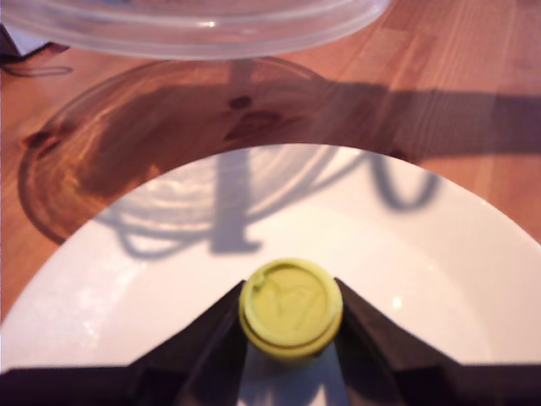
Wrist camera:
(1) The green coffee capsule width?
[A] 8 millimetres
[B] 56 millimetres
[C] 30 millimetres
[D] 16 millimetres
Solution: C
